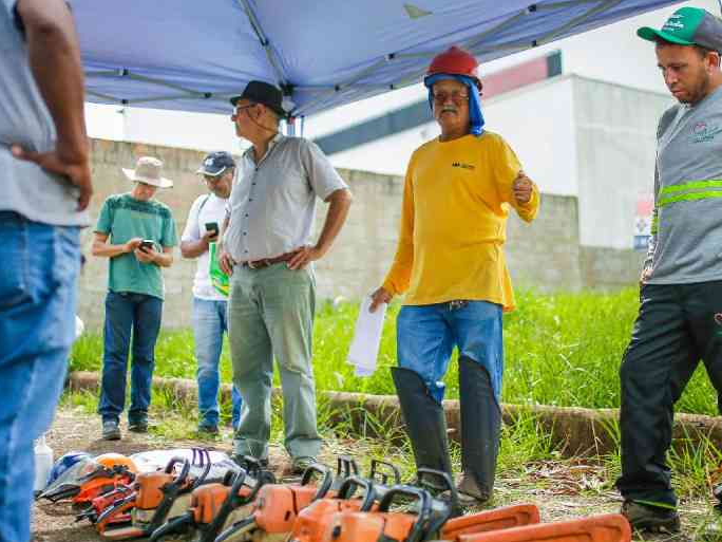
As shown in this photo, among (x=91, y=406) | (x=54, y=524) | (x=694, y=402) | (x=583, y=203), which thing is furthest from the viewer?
(x=583, y=203)

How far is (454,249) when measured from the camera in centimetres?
405

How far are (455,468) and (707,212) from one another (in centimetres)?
189

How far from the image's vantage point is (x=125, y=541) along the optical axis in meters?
3.40

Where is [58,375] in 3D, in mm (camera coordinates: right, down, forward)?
(-689, 238, 2028)

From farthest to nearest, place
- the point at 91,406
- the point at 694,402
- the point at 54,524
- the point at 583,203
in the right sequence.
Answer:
the point at 583,203
the point at 91,406
the point at 694,402
the point at 54,524

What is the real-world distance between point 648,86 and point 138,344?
19.3 m

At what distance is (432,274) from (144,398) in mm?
3127

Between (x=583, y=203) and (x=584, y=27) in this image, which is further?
(x=583, y=203)

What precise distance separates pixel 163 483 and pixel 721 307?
7.31ft

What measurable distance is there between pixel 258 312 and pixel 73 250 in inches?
107

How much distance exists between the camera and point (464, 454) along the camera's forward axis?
3.95 metres

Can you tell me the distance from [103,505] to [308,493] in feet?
3.47

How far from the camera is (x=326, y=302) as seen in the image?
12582 millimetres

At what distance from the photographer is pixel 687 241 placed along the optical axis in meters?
3.51

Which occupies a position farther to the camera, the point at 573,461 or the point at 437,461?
the point at 573,461

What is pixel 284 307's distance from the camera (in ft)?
15.3

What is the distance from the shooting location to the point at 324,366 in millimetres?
6950

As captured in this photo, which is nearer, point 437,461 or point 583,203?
point 437,461

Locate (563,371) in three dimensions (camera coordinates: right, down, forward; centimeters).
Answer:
(124, 61, 556)

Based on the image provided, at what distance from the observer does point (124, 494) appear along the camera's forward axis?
3.62 metres

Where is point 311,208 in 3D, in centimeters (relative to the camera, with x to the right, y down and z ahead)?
(-27, -34, 489)

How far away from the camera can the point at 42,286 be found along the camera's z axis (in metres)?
1.93
